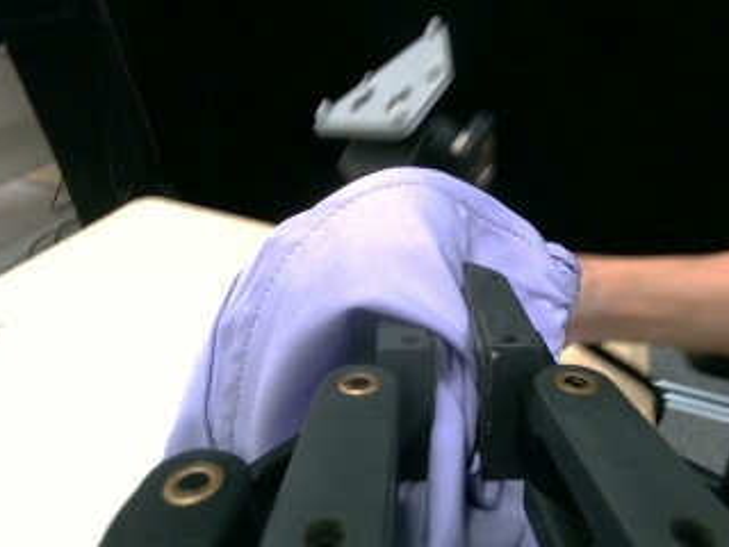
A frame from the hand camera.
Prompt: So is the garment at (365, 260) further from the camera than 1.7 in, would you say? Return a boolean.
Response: true

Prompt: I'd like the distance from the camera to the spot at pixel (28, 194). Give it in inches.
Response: around 62.1 in

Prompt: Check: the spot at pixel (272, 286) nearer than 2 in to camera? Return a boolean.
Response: false

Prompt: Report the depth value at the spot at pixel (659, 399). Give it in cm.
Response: around 39.0 cm

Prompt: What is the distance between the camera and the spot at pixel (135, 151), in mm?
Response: around 1432 mm

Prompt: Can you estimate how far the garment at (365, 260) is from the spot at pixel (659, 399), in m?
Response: around 0.393 m

